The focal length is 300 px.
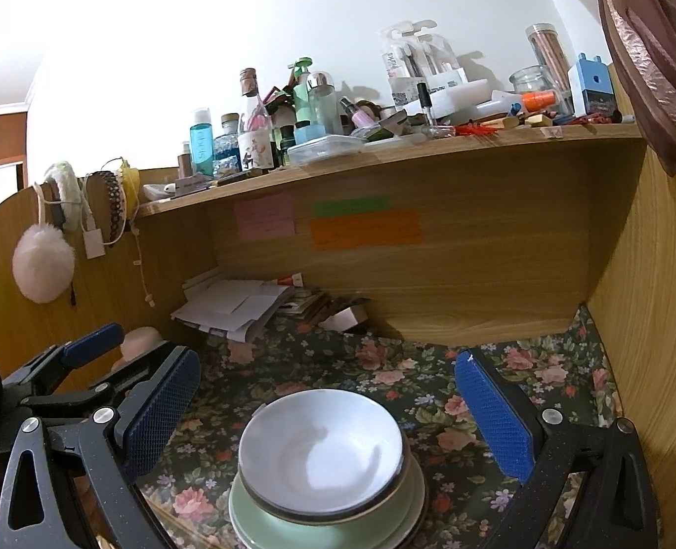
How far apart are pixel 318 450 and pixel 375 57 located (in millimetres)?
608

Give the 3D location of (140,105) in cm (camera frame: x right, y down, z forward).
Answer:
(-60.5, -51.8, 68.7)

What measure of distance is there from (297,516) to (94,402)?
0.569ft

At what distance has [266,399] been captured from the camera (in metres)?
0.47

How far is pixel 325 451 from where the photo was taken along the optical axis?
27.8 cm

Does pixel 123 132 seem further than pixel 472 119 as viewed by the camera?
Yes

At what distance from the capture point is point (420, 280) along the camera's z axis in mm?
540

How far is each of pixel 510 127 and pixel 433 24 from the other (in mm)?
287

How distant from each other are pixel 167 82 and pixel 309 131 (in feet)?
2.18

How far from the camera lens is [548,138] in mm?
219

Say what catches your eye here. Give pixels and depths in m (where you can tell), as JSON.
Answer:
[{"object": "white bowl", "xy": [320, 453], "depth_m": 0.276}, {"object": "pale green plate", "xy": [285, 529]}]

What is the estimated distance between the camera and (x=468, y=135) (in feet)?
0.83

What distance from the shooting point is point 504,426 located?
0.237 feet

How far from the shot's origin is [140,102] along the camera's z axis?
68.5 cm

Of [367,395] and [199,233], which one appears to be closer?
[367,395]

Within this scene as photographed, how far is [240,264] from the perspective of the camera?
67.6cm

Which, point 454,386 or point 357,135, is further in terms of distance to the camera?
point 454,386

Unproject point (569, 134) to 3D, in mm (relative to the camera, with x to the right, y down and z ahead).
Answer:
(224, -132, 207)
